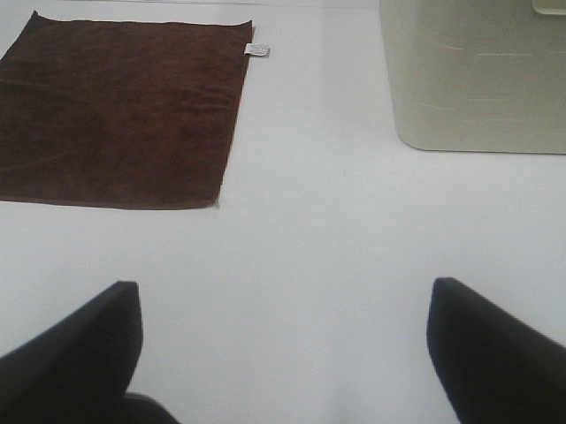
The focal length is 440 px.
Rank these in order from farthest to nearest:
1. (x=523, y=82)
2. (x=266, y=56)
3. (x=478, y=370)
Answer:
1. (x=266, y=56)
2. (x=523, y=82)
3. (x=478, y=370)

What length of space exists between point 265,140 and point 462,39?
224 mm

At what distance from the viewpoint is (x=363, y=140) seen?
495mm

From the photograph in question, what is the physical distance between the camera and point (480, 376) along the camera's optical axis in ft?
0.311

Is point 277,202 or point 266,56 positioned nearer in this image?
point 277,202

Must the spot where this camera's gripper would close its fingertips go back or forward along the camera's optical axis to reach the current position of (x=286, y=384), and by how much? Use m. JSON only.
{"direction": "forward", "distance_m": 0.211}

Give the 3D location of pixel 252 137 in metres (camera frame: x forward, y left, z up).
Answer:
(0.502, 0.035, 0.068)

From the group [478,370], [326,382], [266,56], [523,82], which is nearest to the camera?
[478,370]

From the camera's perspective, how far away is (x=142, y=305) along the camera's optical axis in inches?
14.77

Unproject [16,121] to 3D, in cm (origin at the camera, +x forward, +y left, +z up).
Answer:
(51.2, 30.6, 8.6)

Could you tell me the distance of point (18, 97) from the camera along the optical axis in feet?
1.760

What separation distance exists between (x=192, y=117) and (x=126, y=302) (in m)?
0.430

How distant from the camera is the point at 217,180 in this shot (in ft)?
1.512

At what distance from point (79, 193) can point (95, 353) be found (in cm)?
39.7

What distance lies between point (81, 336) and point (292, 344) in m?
0.281

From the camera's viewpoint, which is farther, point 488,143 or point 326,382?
point 488,143

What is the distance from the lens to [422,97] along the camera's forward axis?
16.81 inches

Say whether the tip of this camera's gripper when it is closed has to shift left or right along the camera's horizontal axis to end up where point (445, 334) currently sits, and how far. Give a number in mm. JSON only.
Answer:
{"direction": "right", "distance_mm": 40}

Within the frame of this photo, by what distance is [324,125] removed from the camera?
51.2cm

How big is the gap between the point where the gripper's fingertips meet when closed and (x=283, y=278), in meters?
0.270

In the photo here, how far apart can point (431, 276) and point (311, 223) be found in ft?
0.382

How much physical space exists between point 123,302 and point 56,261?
1.123ft

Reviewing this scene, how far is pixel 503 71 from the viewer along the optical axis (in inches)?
15.20

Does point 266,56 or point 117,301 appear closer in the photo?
point 117,301

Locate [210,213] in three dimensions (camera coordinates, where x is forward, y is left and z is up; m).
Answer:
(0.435, 0.071, -0.016)

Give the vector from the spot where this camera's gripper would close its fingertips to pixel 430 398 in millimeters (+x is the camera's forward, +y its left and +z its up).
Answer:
(203, -106, -115)

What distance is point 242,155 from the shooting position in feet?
1.592
